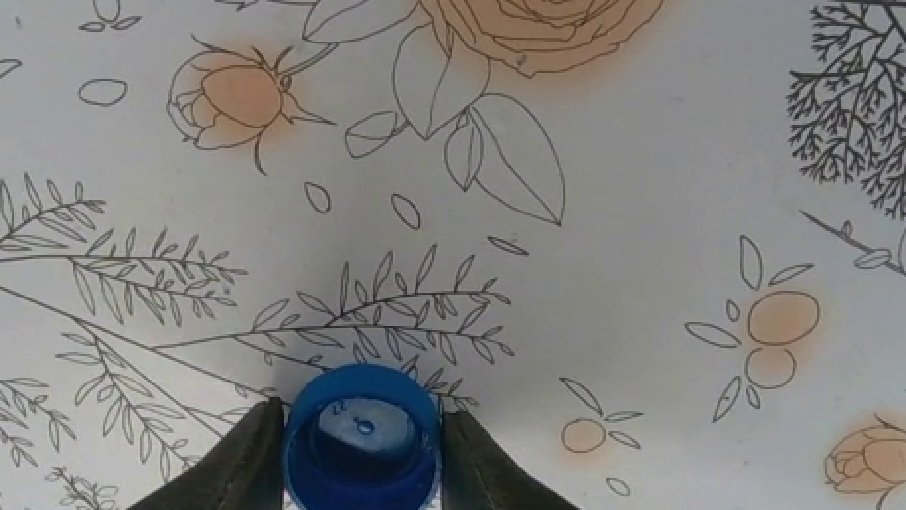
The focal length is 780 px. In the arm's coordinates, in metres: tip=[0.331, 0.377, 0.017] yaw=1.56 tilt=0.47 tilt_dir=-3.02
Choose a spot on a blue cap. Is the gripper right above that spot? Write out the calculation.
Blue cap: pixel (362, 455)
Spot straight below the gripper: (363, 422)
Gap right in the image ≈ 0.000 m
Gap up in the image ≈ -0.001 m
Image right, in the arm's axes = (cos(yaw), sin(yaw)) = (cos(1.56), sin(1.56)) = (0.011, 1.000)
Image up, in the arm's axes = (-sin(yaw), cos(yaw)) = (-1.000, 0.011)
Move = gap right × image right + gap up × image up = 0.000 × (0.011, 1.000) + (-0.001) × (-1.000, 0.011) = (0.001, 0.000) m
New position = tip + move = (0.331, 0.377) + (0.001, 0.000) = (0.332, 0.377) m
Length of the move = √(0.001² + 0.000²) = 0.001 m
Lined up (within 0.02 m)? 0.001 < 0.02, so yes
